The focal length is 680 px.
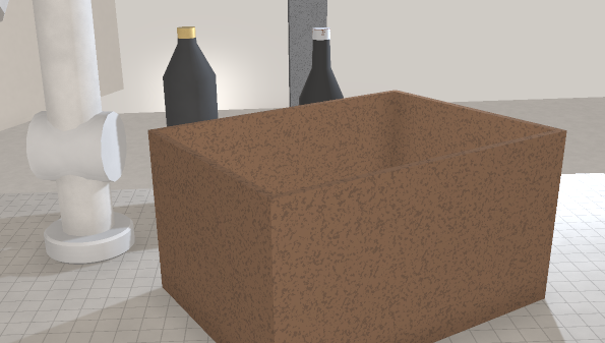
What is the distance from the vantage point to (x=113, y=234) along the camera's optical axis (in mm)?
989

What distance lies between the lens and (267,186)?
0.95 m

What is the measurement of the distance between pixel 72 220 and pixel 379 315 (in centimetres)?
50.3

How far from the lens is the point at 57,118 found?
933 mm

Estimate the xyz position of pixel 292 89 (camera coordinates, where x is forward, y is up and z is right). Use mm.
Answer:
(2963, 358, -46)

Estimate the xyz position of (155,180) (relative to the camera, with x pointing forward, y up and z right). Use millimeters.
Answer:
(849, -12, -187)

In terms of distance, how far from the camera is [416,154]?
101.7cm

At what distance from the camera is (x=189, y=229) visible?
77.9cm

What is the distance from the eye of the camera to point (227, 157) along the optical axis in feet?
2.95

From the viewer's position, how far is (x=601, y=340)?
78.3cm

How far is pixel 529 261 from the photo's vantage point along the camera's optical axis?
0.83 meters

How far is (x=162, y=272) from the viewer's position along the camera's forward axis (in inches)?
35.19

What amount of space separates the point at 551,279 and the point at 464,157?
306 millimetres

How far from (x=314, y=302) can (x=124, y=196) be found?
68.3 centimetres

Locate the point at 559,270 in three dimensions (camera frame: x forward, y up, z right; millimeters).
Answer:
(951, -137, 354)
